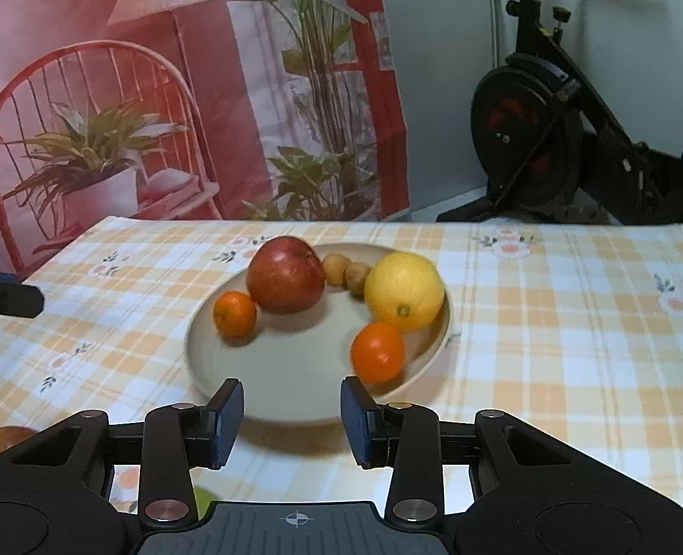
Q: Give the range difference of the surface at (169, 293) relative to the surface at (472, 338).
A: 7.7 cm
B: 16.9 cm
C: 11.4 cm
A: C: 11.4 cm
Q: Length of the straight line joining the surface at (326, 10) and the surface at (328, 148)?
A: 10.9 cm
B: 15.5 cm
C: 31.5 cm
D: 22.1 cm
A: C: 31.5 cm
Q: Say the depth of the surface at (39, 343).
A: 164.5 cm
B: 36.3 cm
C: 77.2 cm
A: B: 36.3 cm
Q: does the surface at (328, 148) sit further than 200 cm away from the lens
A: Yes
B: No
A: B: No
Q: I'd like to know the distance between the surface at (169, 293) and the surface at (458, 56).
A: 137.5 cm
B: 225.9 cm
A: A: 137.5 cm
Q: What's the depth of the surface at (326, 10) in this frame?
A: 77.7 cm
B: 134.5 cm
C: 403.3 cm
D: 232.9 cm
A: A: 77.7 cm
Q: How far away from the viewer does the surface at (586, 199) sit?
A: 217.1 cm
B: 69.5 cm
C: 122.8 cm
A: C: 122.8 cm
